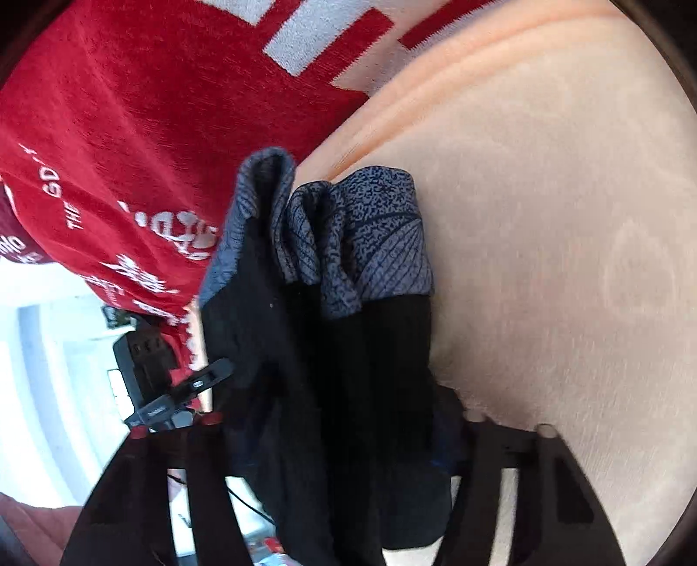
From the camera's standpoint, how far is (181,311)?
77.3 centimetres

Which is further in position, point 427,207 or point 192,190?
point 192,190

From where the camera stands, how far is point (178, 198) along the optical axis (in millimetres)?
204

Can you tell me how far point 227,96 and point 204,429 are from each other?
0.160 meters

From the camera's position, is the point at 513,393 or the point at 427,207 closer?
the point at 513,393

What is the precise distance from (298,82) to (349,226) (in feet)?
0.307

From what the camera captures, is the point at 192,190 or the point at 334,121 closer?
the point at 334,121

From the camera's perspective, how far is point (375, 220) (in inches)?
3.86

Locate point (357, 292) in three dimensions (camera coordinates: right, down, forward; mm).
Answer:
(5, -1, 95)

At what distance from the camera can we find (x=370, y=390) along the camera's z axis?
92mm

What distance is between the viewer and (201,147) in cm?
14.9

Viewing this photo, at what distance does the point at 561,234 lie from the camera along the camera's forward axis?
68 millimetres

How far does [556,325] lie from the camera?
0.233ft

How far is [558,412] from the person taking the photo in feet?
0.219

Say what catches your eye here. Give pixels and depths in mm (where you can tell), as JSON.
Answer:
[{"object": "pants", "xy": [348, 349], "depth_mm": 92}, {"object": "peach blanket", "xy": [544, 217], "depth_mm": 72}, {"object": "red blanket", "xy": [109, 129]}]

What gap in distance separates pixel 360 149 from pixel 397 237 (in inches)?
3.19

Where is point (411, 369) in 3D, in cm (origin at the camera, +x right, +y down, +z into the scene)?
(2.5, 2.7, 9.4)

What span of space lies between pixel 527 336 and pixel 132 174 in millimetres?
284
